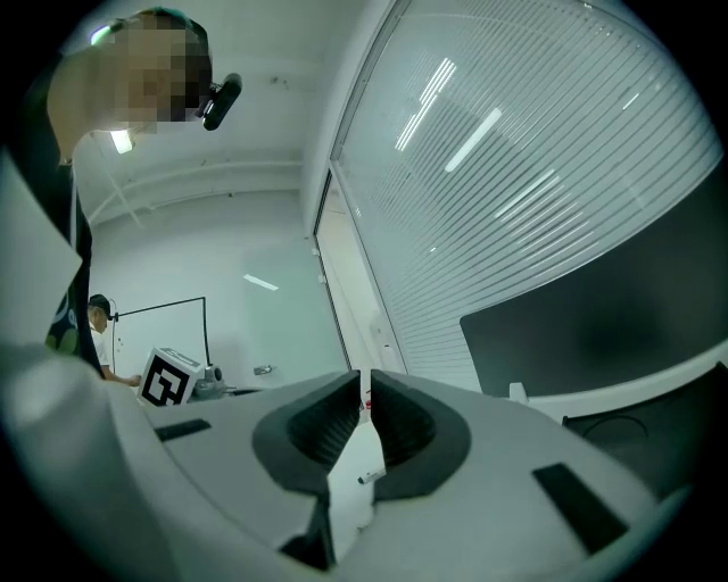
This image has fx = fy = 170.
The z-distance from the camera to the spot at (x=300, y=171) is 80 in.
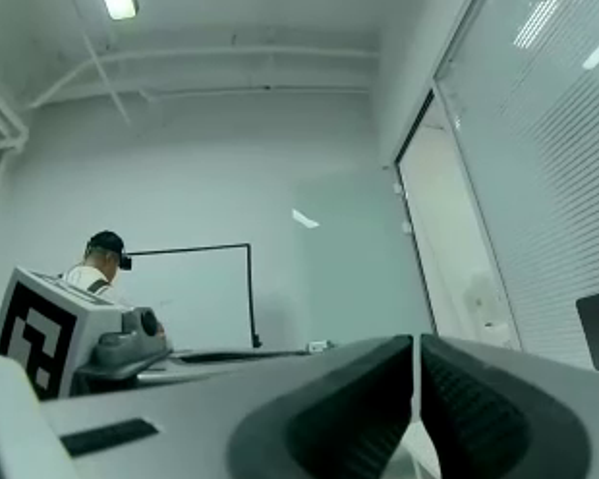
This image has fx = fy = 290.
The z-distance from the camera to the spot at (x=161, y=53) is 95 in.
